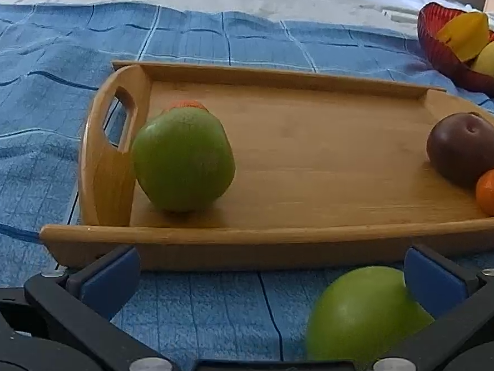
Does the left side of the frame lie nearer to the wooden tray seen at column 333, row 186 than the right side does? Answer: no
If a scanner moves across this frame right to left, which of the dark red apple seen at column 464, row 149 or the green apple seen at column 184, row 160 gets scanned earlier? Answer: the dark red apple
